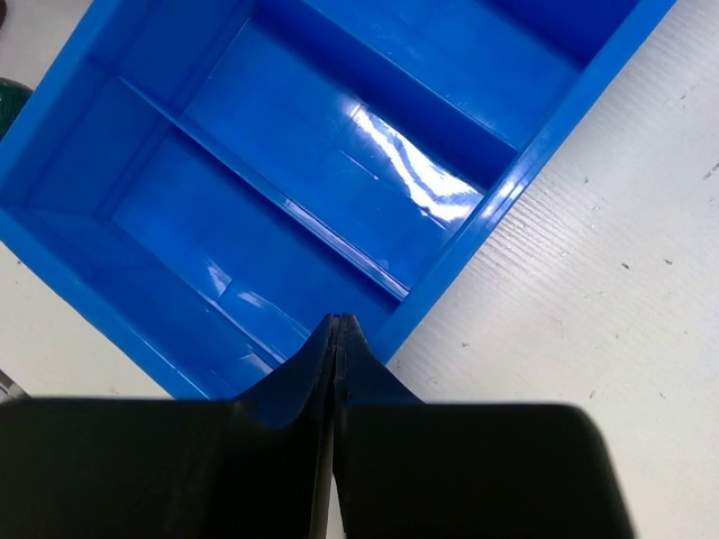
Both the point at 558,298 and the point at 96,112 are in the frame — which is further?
the point at 558,298

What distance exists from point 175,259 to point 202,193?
0.04 m

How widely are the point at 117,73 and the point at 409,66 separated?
0.15 meters

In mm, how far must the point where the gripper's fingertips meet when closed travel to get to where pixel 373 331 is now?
109

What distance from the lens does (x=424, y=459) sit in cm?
3.1

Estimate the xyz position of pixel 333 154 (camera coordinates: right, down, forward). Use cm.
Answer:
(-1.6, -7.1, 25.8)

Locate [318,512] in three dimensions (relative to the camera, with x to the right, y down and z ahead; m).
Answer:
(-0.007, 0.040, 0.074)

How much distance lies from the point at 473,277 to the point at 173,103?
0.20 metres

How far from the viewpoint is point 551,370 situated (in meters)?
0.24

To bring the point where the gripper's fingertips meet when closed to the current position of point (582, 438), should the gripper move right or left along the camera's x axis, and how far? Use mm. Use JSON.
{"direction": "right", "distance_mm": 23}

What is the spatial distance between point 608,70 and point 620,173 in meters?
0.09

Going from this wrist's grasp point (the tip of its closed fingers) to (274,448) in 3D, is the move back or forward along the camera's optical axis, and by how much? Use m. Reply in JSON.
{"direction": "back", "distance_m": 0.104}

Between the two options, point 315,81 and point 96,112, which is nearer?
point 96,112

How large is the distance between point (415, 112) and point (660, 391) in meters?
0.20

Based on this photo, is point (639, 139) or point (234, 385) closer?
point (234, 385)

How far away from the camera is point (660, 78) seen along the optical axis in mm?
235

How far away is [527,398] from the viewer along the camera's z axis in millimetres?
247

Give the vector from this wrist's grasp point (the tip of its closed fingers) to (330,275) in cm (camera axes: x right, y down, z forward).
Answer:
(-1.1, -1.7, 11.0)

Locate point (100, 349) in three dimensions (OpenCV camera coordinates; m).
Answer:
(-0.170, 0.048, 0.286)

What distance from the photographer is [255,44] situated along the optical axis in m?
0.26

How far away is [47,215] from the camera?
0.23 m

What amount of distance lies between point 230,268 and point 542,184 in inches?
7.39

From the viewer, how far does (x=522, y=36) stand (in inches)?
9.50

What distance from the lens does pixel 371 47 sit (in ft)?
0.66

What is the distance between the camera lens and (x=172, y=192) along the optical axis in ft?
0.89
